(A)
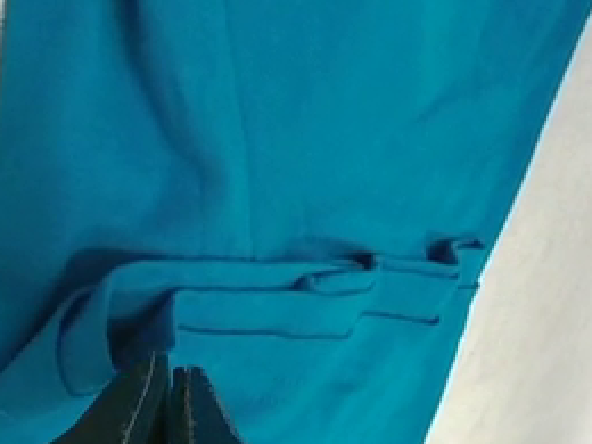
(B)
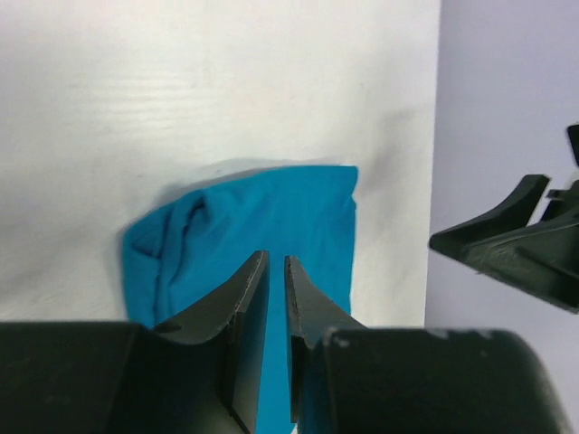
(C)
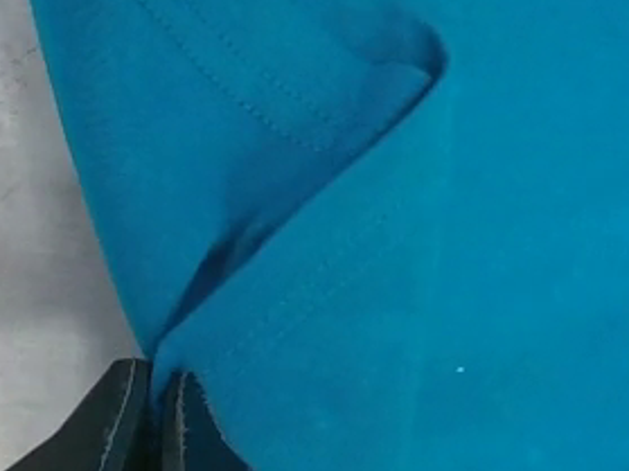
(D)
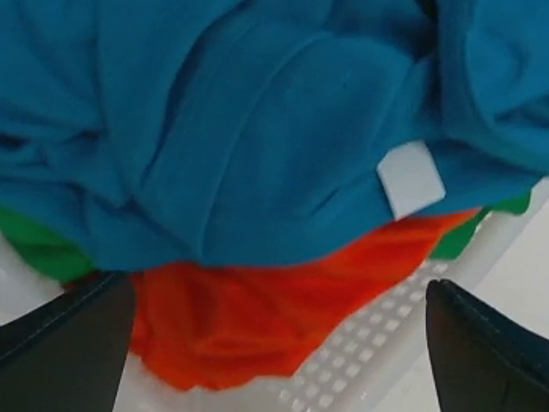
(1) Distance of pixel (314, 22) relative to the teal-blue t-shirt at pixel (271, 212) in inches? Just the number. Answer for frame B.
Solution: 6.1
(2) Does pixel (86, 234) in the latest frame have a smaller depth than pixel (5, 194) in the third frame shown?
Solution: No
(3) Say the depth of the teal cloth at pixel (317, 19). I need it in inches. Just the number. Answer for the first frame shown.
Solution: 7.8
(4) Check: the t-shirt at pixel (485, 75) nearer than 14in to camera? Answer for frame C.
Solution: Yes
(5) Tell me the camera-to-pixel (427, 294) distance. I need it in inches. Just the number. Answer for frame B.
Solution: 30.1
